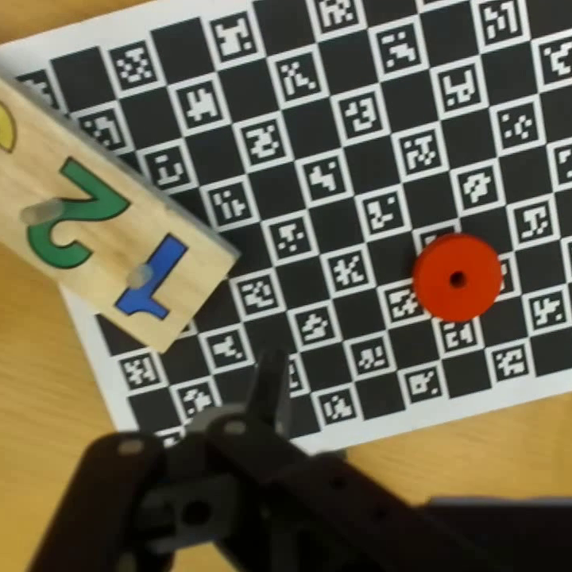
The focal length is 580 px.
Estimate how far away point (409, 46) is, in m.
0.224
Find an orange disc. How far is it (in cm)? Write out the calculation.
Location: (457, 268)
Edges: (413, 277), (502, 277)
Size in the image = 502 - 413 = 89 px
Real size ≈ 3.7 cm
Distance = focal length × real size / size in the image = 580 × 3.7 / 89 = 24.1 cm
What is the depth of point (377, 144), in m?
0.234
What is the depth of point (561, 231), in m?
0.245
